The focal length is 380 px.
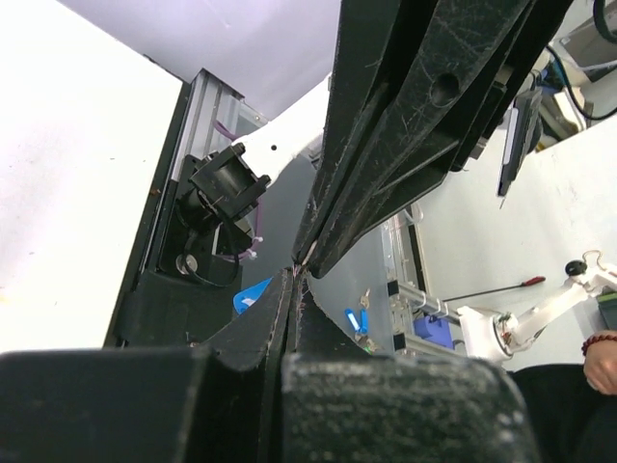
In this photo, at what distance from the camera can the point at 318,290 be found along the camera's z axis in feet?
2.205

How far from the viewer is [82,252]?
1.395 ft

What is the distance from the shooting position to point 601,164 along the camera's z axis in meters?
2.011

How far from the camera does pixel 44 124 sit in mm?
451

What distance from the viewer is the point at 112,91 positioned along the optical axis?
0.537 metres

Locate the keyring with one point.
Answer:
[249, 295]

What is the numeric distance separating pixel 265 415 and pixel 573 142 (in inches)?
104.96

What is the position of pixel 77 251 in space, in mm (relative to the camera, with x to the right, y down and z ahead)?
(-257, 17, 422)

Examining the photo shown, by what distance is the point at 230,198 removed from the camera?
1.464ft

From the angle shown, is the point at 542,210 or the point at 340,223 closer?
the point at 340,223

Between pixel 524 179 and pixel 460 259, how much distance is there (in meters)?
0.620

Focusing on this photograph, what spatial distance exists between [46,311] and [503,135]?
2734 millimetres

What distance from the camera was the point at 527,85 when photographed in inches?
23.19

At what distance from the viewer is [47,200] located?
16.55 inches

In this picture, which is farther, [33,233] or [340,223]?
[33,233]

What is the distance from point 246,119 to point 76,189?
1.183 ft

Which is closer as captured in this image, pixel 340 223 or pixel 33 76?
pixel 340 223

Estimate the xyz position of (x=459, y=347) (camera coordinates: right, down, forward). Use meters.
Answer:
(0.387, 0.283, 0.954)
